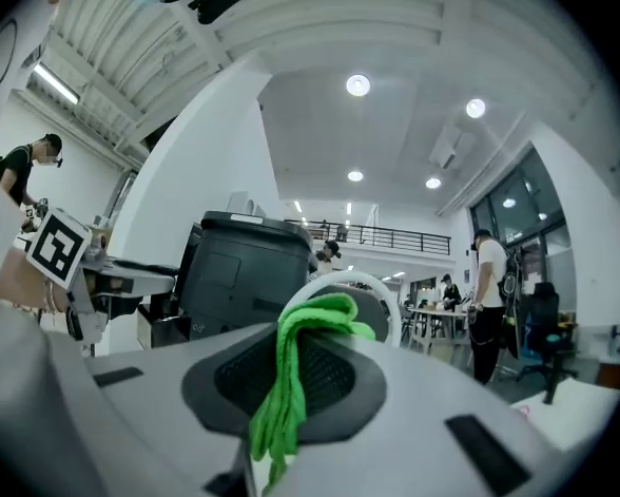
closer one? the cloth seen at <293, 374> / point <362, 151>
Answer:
cloth seen at <293, 374>
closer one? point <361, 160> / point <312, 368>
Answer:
point <312, 368>
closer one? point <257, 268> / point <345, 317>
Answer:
point <345, 317>
